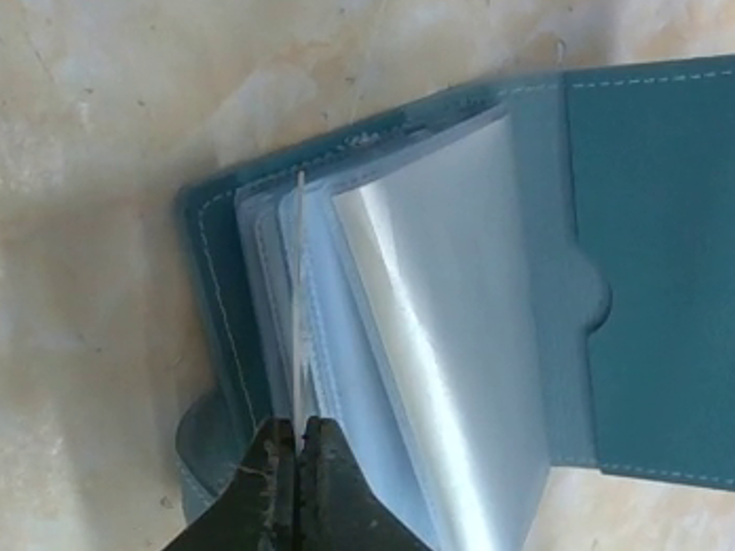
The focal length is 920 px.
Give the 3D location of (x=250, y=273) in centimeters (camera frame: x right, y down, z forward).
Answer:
(-2.3, 0.0, 17.5)

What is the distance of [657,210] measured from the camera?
214 millimetres

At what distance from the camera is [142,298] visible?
169 millimetres

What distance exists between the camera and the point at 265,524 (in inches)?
3.75

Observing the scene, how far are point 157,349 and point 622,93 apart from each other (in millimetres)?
119

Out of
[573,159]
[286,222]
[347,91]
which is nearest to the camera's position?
[286,222]

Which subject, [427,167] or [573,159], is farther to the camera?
[573,159]

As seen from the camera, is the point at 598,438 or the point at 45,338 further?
the point at 598,438

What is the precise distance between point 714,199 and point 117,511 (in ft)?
0.47

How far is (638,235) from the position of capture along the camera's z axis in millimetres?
217

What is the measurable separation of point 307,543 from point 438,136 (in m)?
0.12

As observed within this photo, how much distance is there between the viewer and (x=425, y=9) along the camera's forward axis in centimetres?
20.2

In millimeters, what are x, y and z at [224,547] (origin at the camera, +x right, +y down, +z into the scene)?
(-14, 27, 88)

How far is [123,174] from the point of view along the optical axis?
16.3cm

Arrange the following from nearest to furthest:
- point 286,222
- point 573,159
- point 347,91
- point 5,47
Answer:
point 5,47 → point 286,222 → point 347,91 → point 573,159

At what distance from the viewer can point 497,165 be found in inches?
8.30

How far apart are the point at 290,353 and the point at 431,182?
0.152 ft

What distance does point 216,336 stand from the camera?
180 millimetres

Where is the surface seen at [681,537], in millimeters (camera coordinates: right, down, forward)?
(106, 89, 314)

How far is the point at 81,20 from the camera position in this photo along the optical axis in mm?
154

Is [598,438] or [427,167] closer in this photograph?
[427,167]

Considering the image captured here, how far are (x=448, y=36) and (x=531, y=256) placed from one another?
0.06 meters

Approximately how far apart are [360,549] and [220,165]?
10.2 cm
